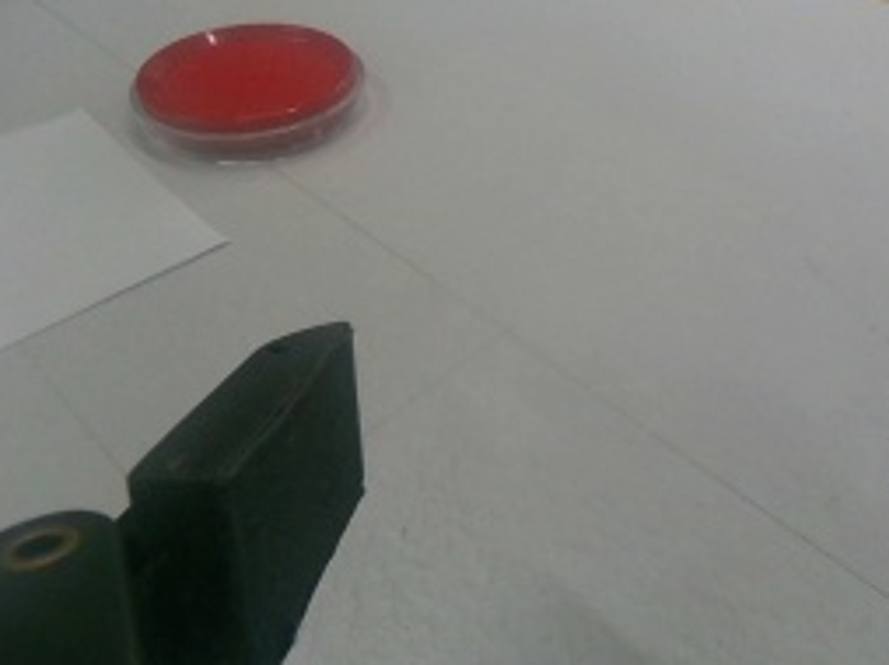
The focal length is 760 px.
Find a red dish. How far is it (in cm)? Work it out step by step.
Location: (246, 89)
Edge pixels: (134, 91), (355, 91)
Size in pixels = 355 - 134 = 221 px
Physical size ≈ 7.4 cm
Depth = focal length · physical size / size in pixels = 760 · 7.4 / 221 = 25.4 cm
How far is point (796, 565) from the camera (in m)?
0.162
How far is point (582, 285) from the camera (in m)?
0.221
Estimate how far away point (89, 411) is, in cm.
18.2
